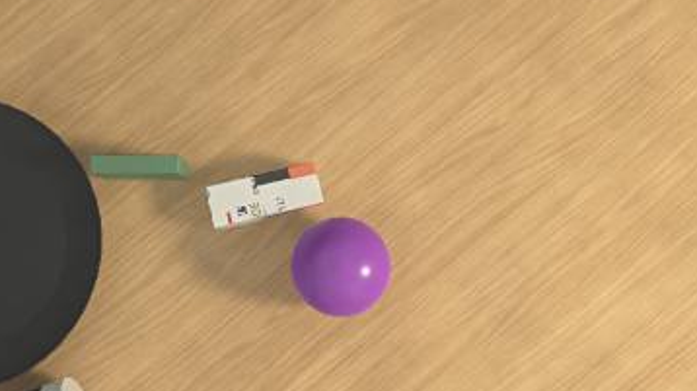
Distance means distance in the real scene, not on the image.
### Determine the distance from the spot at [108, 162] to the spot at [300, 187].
12.9 cm.

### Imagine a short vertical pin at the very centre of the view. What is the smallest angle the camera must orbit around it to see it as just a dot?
6 degrees.

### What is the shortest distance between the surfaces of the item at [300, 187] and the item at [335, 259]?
1.2 cm.

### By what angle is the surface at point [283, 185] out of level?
0 degrees.

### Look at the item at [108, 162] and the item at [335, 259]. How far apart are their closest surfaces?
9.1 cm.

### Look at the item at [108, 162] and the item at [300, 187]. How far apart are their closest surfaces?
1.8 cm.

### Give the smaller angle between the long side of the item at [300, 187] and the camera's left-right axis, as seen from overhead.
13 degrees.

